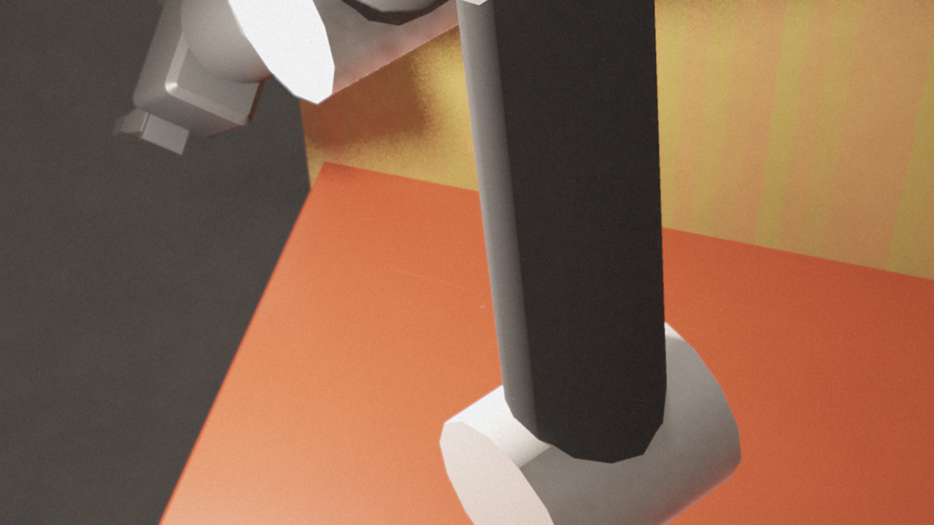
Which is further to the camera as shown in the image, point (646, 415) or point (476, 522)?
point (476, 522)

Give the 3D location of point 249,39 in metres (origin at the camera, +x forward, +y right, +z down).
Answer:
(0.847, -0.093, -0.096)

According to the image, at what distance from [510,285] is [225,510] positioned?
352 millimetres

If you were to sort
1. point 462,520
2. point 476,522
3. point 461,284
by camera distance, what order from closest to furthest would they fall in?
1. point 476,522
2. point 462,520
3. point 461,284

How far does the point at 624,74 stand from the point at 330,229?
0.517m

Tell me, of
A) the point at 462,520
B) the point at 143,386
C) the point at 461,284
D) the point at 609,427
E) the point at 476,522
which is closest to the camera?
the point at 609,427

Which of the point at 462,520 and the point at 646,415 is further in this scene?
the point at 462,520

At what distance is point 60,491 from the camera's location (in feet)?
6.089

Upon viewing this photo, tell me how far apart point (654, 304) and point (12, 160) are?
59.28 inches

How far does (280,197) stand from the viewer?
208.8 centimetres

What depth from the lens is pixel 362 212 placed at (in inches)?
45.58

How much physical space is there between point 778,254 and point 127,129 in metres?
0.376

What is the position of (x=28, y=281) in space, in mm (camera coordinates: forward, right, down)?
(2024, -449, 19)

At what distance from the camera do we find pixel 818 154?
106.4 cm

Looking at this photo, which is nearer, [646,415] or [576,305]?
[576,305]

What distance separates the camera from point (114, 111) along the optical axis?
7.144ft

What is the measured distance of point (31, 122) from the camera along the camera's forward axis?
85.44 inches

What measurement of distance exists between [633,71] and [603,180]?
0.043m

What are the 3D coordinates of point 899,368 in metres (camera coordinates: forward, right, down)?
(1.074, 0.235, 0.058)

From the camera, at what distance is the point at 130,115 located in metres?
1.015

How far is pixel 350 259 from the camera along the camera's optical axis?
1135 millimetres

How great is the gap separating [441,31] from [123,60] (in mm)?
1461

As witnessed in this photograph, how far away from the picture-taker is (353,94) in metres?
1.133
